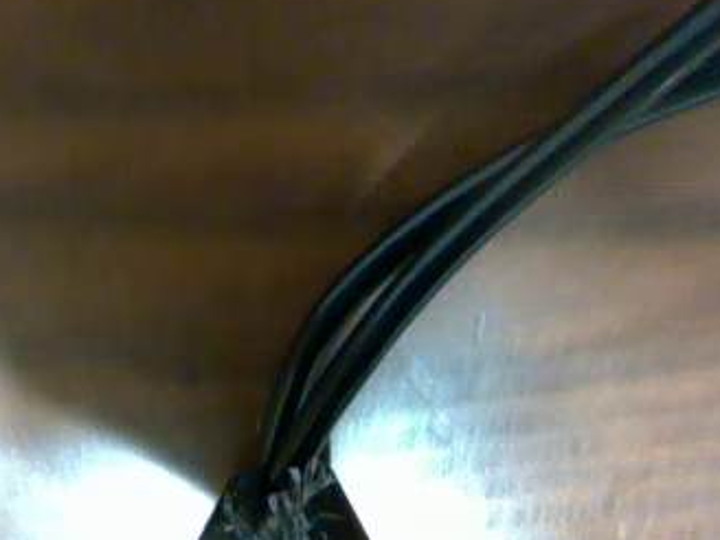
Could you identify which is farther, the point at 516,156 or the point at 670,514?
the point at 670,514

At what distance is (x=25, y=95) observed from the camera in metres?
0.071

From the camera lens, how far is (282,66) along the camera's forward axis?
7.4 centimetres

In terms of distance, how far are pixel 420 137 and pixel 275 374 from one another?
3.4 cm

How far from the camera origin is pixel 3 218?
0.076 metres

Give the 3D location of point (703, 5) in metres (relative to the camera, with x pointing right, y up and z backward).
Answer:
(0.034, 0.027, -0.077)

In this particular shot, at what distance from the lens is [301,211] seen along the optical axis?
0.081m

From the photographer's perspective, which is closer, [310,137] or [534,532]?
[310,137]

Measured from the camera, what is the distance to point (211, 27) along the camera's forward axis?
7.2cm

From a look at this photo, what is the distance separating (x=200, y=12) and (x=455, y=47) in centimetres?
2.6

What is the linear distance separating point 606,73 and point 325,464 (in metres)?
0.057

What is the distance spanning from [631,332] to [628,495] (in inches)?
1.04

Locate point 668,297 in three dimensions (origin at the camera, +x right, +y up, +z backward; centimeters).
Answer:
(3.7, -0.3, -9.2)

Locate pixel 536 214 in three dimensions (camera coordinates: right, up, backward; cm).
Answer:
(2.0, 0.6, -8.4)

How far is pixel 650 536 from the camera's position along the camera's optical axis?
0.108m

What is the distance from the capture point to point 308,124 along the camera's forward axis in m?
0.077

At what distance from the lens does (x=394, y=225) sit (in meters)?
0.082

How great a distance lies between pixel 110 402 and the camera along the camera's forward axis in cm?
8.7

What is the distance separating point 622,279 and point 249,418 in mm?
49

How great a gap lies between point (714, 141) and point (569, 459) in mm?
44

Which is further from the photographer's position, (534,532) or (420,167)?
(534,532)
